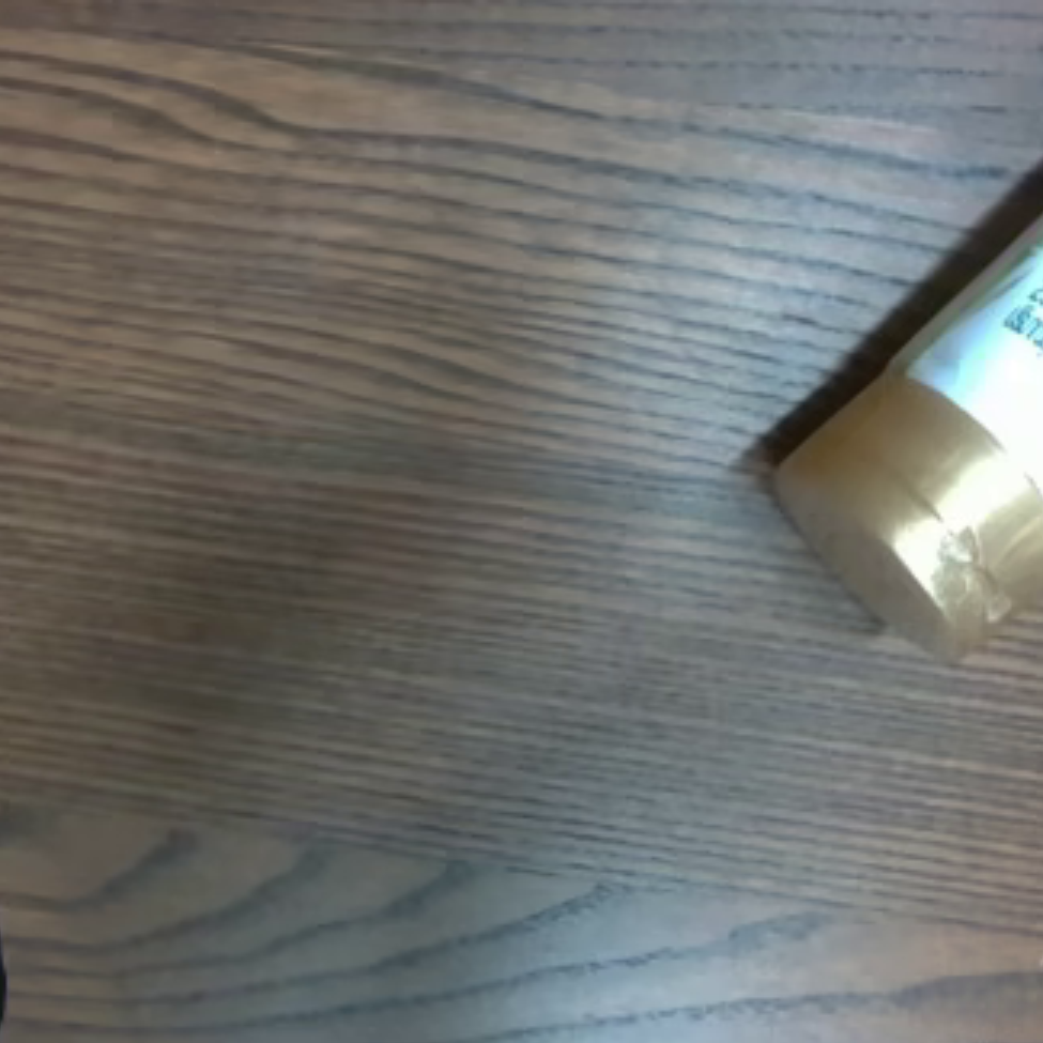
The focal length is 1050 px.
Quick one: the cap @ x=913, y=499 narrower than 10 cm? (yes/no)
Answer:
Yes.
Should the cap @ x=913, y=499 go left or right if it is to be horizontally centred in this photo?
Answer:
Left.
